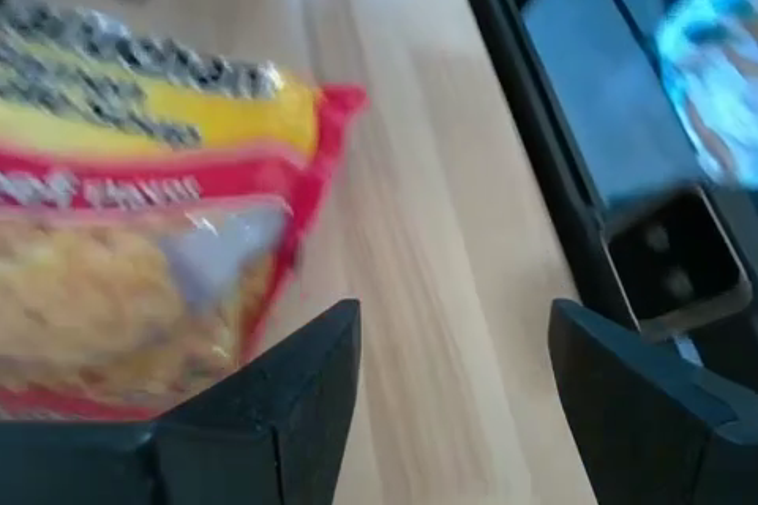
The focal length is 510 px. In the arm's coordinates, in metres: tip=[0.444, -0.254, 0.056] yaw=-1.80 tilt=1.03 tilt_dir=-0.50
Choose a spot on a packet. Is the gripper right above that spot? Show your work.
Packet: at (71, 240)
Going straight down, the gripper lands at: (367, 392)
Gap right in the image ≈ -0.078 m
Gap up in the image ≈ 0.013 m
Image right, in the arm's axes = (cos(yaw), sin(yaw)) = (cos(-1.80), sin(-1.80)) = (-0.227, -0.974)
Image up, in the arm's axes = (-sin(yaw), cos(yaw)) = (0.974, -0.227)
Move = gap right * image right + gap up * image up = -0.078 * (-0.227, -0.974) + 0.013 * (0.974, -0.227) = (0.030, 0.073) m
New position = tip + move = (0.444, -0.254) + (0.030, 0.073) = (0.474, -0.181) m
Distance to move = sqrt(0.030^2 + 0.073^2) = 0.079 m
Lined up (within 0.02 m)? 0.079 >= 0.02, so no
